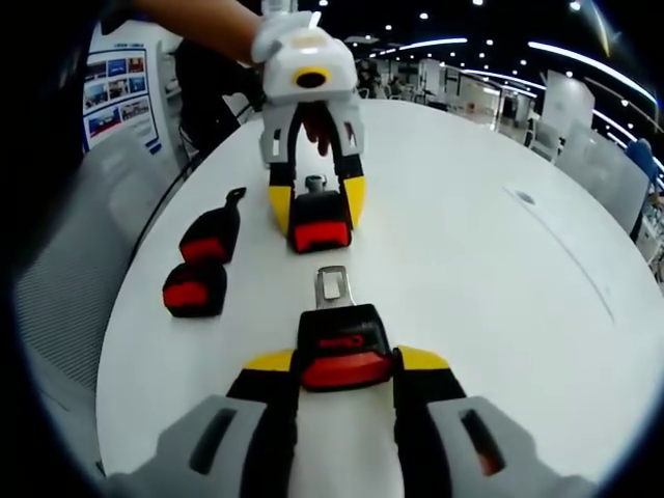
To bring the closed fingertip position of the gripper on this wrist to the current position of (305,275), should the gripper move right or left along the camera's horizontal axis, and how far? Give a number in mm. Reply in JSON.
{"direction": "left", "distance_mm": 31}

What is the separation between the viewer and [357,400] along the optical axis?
4.08 inches

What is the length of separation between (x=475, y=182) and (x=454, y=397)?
0.34 m

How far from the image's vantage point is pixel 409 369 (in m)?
0.08

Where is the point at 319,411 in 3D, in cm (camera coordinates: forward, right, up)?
(10.0, -1.2, -8.9)

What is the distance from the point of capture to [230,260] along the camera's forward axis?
7.24 inches

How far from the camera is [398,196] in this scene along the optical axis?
0.26 metres

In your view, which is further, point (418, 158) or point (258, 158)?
point (258, 158)

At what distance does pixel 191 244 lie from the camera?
16.1cm

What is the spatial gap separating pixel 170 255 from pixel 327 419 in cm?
23.1

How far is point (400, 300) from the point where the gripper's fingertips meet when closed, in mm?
56

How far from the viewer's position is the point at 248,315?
14.6 cm

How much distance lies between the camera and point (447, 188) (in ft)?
0.90

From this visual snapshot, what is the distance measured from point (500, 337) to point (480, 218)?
155 millimetres

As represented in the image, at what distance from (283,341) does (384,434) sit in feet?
0.28

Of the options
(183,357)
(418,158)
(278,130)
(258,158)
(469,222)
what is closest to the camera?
(183,357)

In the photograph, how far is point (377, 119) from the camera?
63.7cm

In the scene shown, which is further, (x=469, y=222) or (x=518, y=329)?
(x=469, y=222)

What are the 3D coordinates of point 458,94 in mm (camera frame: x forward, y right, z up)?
(3863, 3023, 4053)

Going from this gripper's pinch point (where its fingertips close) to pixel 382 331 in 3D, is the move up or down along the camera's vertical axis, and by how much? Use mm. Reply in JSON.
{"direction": "up", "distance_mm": 20}

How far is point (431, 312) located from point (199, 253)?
19.4cm

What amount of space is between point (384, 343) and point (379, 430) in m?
0.05

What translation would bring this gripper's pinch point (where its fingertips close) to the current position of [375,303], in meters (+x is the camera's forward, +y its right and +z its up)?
(0.026, 0.021, 0.026)

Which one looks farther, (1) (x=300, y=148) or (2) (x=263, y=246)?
(1) (x=300, y=148)

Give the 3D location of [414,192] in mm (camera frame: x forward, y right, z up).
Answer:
(262, 96, 79)

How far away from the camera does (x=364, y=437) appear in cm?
8.7

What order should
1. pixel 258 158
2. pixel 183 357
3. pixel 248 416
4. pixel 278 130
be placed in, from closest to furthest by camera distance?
pixel 248 416, pixel 183 357, pixel 278 130, pixel 258 158
